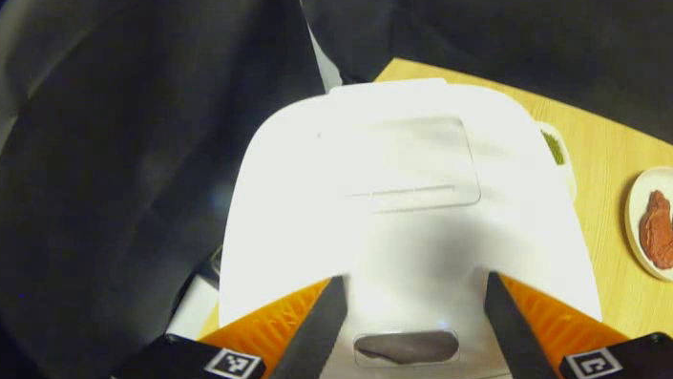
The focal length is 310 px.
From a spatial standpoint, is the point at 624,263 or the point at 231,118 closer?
the point at 624,263

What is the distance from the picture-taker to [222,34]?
56.5cm

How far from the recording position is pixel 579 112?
386 millimetres

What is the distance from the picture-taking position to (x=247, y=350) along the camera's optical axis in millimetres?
99

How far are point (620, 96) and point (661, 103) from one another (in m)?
0.084

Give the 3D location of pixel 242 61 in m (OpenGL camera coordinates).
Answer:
(-0.243, 0.335, -0.655)

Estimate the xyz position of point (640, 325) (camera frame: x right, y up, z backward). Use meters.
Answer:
(0.348, -0.209, -0.195)

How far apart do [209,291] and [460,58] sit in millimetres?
1094

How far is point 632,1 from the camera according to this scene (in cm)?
19.0

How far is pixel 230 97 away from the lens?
682 mm

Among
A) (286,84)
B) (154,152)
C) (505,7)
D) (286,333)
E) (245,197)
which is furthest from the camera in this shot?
(286,84)

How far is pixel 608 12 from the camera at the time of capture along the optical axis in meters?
0.240

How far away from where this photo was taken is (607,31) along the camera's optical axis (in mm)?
267

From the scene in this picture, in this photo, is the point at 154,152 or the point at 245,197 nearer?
the point at 245,197

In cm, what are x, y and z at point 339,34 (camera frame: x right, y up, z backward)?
(-1.5, 47.6, -74.1)

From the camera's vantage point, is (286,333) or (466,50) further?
(466,50)

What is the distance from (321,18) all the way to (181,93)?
0.429 metres

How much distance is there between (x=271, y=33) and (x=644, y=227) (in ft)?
2.882

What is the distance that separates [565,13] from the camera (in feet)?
0.987

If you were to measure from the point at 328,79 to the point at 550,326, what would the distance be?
99.1 centimetres

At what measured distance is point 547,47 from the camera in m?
0.380

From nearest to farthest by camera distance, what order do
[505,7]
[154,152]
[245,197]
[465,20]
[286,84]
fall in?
1. [245,197]
2. [505,7]
3. [465,20]
4. [154,152]
5. [286,84]

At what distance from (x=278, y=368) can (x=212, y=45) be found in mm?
678
